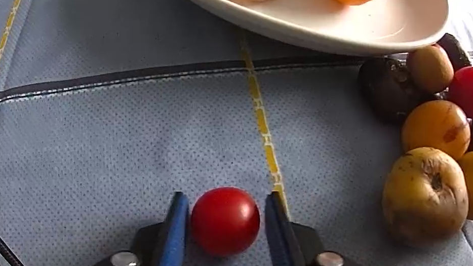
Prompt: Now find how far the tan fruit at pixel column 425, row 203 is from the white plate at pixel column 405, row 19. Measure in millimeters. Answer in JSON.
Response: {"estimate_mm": 157}

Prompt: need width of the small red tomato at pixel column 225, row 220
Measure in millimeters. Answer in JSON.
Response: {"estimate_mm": 26}

